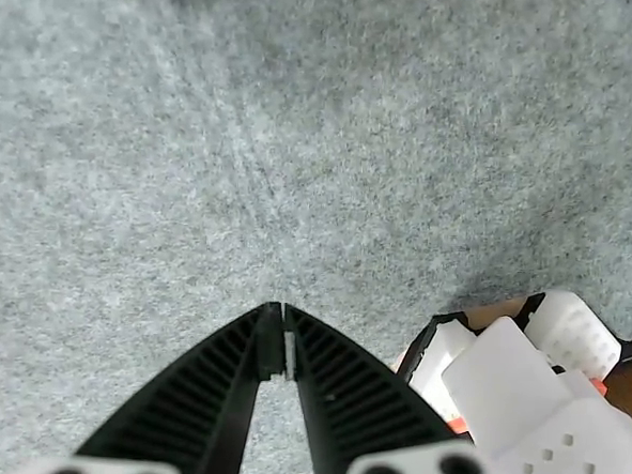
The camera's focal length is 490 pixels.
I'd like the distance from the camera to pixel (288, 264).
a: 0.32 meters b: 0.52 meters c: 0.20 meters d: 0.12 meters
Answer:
c
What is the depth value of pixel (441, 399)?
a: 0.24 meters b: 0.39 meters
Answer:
a
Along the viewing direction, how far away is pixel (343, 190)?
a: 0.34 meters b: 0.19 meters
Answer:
b
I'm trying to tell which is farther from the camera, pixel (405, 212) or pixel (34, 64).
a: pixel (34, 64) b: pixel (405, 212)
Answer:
b
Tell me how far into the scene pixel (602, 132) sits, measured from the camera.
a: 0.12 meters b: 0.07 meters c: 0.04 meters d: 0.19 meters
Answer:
d
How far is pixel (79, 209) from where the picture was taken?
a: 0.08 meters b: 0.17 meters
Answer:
b
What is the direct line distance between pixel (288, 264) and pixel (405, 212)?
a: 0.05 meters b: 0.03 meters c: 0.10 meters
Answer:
a
